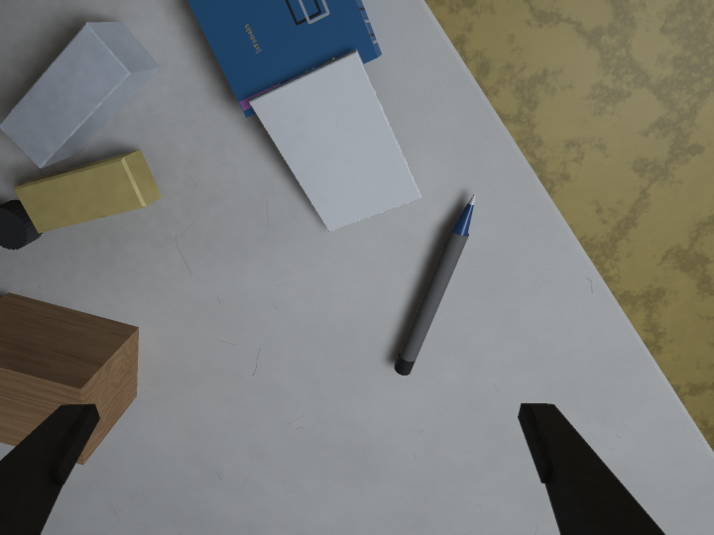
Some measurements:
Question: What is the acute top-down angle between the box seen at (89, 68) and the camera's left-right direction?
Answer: 38°

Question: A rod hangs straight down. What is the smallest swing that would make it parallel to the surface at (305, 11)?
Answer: 90°

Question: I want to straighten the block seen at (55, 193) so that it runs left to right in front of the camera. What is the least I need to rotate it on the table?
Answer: 16°

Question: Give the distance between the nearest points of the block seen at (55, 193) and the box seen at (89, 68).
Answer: 0.6 centimetres

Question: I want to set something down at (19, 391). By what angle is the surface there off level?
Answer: 0°

